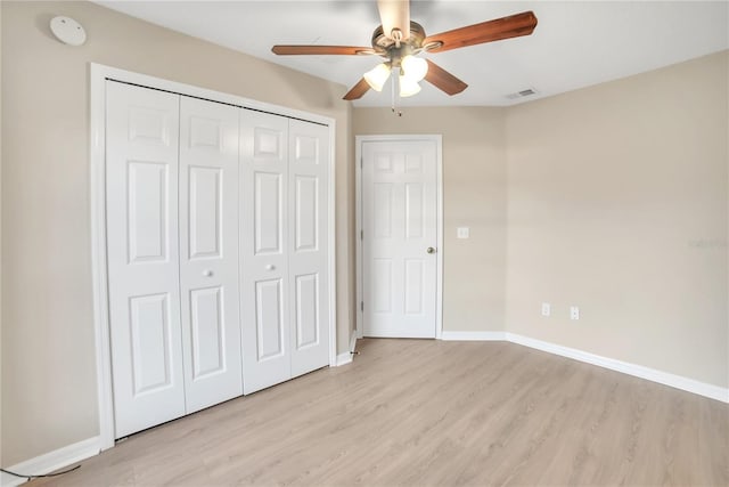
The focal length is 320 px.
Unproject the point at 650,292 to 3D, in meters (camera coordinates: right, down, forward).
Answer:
(2.27, 0.39, 2.54)

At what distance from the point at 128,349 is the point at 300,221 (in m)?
1.34

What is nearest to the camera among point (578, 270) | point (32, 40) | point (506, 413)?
point (32, 40)

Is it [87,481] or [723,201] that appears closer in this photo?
[87,481]

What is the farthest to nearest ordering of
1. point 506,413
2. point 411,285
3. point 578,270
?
1. point 411,285
2. point 578,270
3. point 506,413

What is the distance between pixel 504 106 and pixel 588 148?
923 millimetres

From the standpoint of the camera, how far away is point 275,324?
7.98 ft

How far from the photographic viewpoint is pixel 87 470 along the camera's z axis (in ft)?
5.36

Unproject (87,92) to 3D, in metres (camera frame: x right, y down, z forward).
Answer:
(-1.47, -0.80, 1.70)

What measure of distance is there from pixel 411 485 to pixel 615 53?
2978 mm

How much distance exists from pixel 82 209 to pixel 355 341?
2471mm

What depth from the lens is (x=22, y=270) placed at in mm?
1550

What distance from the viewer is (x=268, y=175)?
2.35 meters

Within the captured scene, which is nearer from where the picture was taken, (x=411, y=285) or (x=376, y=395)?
(x=376, y=395)

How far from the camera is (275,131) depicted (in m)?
2.38

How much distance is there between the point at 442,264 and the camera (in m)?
3.41

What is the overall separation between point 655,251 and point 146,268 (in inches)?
142

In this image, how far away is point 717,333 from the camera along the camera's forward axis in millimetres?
2273

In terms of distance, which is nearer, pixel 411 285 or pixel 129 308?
pixel 129 308

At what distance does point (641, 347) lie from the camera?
8.49ft

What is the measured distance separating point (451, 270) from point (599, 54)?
2.11 m

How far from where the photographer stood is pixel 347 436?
1880 millimetres

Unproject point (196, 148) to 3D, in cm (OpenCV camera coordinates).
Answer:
(-107, -60, 204)
